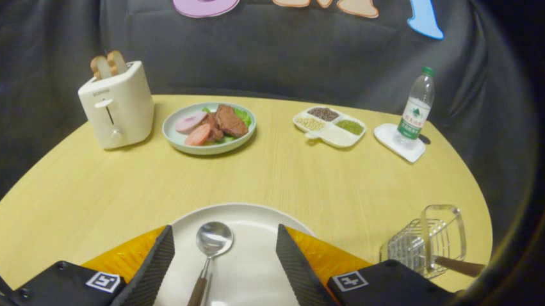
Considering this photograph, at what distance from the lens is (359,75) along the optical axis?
641mm

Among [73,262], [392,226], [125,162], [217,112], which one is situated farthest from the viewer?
[217,112]

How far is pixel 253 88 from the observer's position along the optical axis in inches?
28.56

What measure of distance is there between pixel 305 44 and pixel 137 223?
71.0cm

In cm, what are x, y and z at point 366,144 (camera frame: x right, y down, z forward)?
(22.8, -2.3, 47.3)

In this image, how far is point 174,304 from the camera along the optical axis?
156 millimetres

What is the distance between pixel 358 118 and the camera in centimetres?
59.1

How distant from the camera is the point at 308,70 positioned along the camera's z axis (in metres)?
0.661

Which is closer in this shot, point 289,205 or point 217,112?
point 289,205

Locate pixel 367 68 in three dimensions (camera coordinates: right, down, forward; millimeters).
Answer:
(345, -326, 618)

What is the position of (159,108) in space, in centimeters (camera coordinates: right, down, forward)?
(-34.9, -16.3, 57.5)

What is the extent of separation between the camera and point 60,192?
25.2 centimetres

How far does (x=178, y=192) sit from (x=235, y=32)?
60.8cm

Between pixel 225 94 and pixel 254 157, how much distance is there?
0.448 metres

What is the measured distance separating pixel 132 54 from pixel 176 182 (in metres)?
0.724

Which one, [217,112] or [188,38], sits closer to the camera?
[217,112]

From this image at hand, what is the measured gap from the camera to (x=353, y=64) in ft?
2.036

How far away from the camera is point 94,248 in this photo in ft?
0.627

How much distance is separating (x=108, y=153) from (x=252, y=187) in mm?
345

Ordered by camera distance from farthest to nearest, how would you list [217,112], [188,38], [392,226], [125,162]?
[188,38], [217,112], [125,162], [392,226]

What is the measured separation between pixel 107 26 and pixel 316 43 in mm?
846

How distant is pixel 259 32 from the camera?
0.584 m
